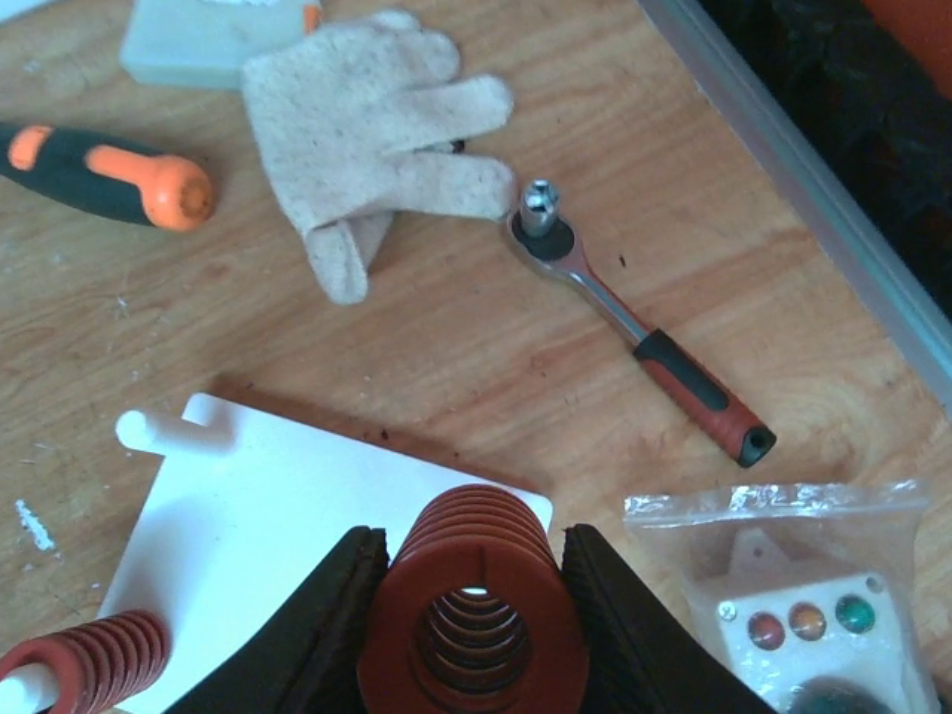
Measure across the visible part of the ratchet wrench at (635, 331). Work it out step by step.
Real size ≈ 14.3 cm
Edge pixels: (521, 203), (753, 463)
Apparent size = sqrt((753 - 521)^2 + (463 - 203)^2) = 348 px
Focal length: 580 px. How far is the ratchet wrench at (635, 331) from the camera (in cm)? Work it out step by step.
Depth = focal length * real size / apparent size = 580 * 14.3 / 348 = 23.8 cm
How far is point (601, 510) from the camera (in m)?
0.243
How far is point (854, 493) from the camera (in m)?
0.209
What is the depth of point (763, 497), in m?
0.217
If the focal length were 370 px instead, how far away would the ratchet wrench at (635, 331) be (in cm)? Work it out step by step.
Depth = focal length * real size / apparent size = 370 * 14.3 / 348 = 15.2 cm
